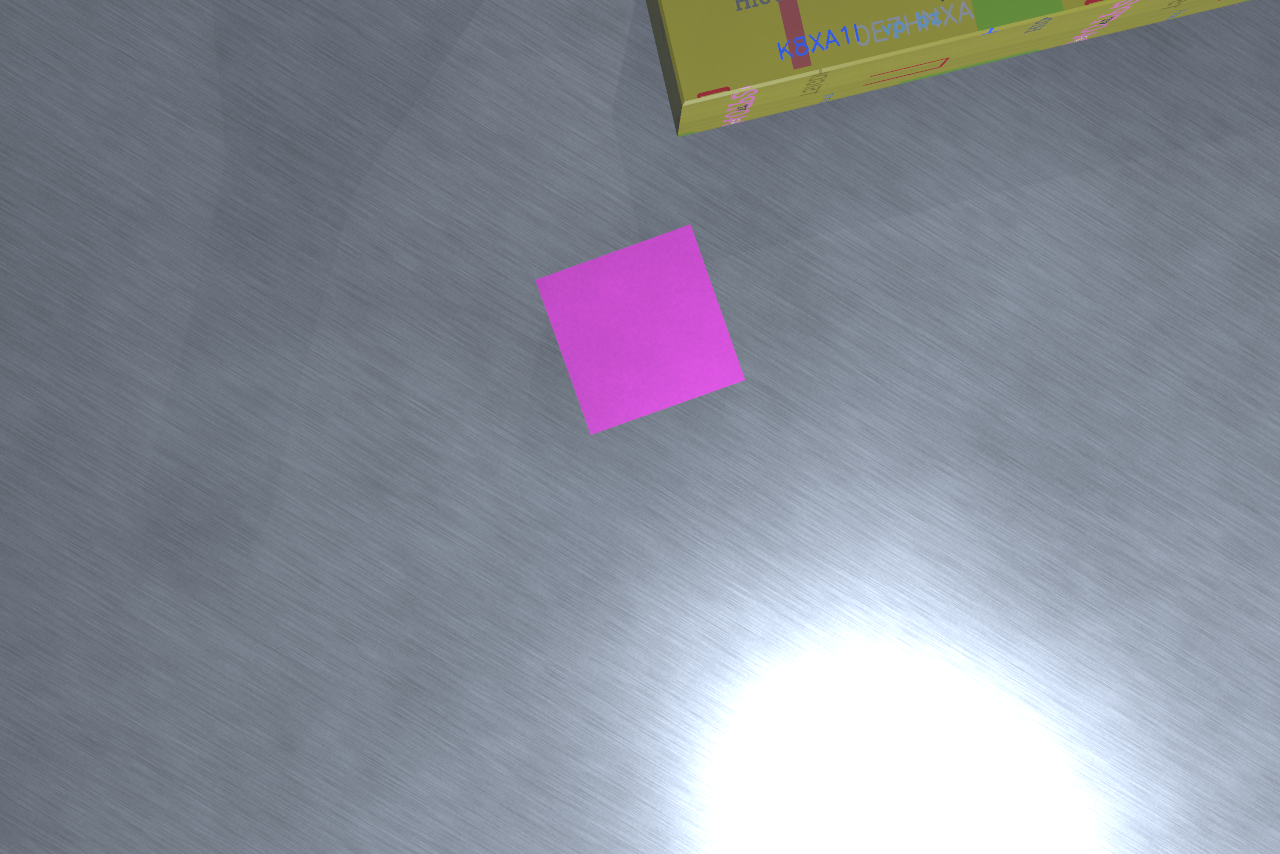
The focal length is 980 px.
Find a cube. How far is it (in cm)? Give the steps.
Pixel: (640, 329)
Edge pixels: (612, 252), (668, 406)
Size in the image = sqrt((668 - 612)^2 + (406 - 252)^2) = 164 px
Actual size ≈ 4.1 cm
Distance from the camera = focal length * actual size / size in the image = 980 * 4.1 / 164 = 24.5 cm
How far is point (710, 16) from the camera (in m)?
0.253
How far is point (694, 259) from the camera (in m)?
0.247
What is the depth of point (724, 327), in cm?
24.8
